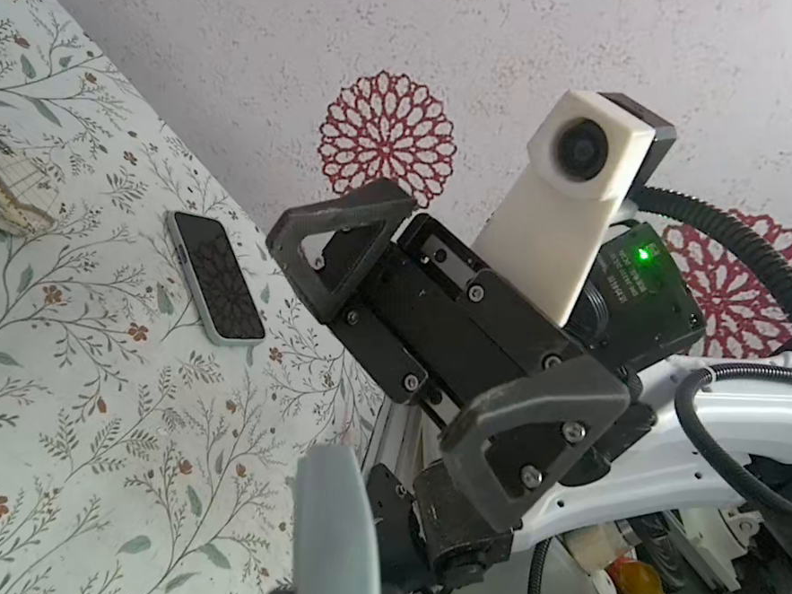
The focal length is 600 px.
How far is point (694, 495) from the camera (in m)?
0.411
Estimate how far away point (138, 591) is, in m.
0.390
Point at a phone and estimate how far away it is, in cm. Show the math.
Pixel: (206, 257)
Edge pixels: (190, 213), (240, 344)
Size in pixels = √((240 - 190)² + (344 - 213)²) = 140 px
Physical size ≈ 14.1 cm
Distance = focal length · physical size / size in pixels = 600 · 14.1 / 140 = 60.4 cm
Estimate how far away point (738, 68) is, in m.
0.609
